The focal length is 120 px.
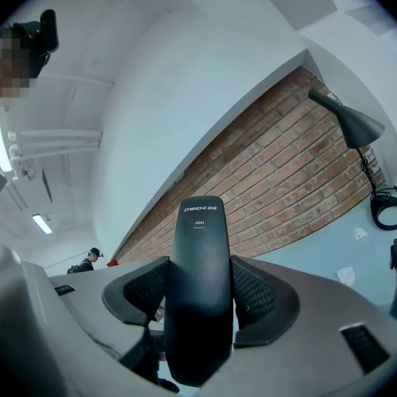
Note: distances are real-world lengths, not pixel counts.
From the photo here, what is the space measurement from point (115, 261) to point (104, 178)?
4.813 feet

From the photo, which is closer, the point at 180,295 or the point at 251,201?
the point at 180,295

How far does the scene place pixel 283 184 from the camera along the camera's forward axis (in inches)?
18.54

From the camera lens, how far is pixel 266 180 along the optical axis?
51.2 cm

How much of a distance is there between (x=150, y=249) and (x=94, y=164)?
180.3cm

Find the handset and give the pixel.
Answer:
(199, 295)

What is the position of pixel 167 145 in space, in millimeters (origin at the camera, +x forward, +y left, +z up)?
(621, 178, 301)

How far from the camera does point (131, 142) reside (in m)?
0.83

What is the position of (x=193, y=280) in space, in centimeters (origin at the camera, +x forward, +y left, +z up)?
(8.1, 0.4, -6.4)

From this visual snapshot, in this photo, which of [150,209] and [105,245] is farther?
[105,245]

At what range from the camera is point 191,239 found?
97mm

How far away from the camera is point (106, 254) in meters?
2.72

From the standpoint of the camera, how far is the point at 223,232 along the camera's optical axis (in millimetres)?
99

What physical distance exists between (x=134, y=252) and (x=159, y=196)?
1.35m

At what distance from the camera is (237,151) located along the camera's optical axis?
0.56 metres

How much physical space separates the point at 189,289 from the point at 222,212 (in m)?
0.07

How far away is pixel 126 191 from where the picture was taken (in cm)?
101.6
